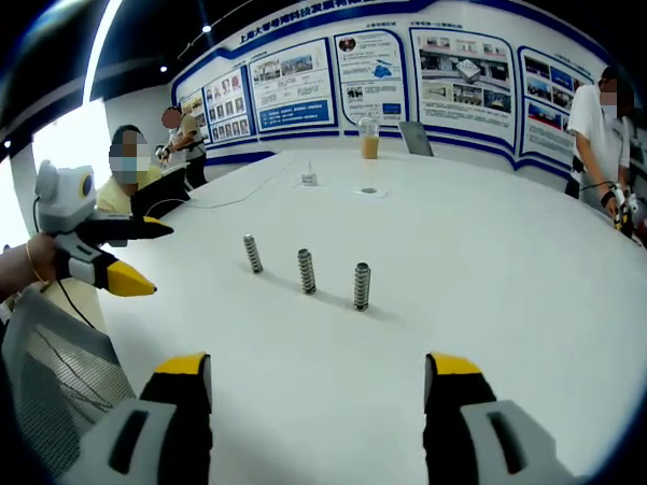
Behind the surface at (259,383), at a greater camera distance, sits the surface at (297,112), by 2160 mm.
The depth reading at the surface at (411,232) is 368 mm.
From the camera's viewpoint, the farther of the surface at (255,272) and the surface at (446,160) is the surface at (446,160).
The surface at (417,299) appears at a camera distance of 244 mm.
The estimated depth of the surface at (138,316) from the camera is 240 mm.
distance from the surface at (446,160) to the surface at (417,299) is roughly 880 mm
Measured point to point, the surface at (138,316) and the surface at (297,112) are 2657 mm apart.
